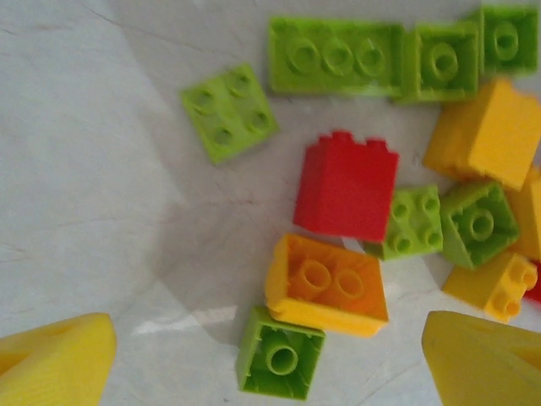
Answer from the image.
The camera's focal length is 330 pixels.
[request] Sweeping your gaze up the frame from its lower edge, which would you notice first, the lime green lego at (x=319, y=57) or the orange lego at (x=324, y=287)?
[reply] The orange lego
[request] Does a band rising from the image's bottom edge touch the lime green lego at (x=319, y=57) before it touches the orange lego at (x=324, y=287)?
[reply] No
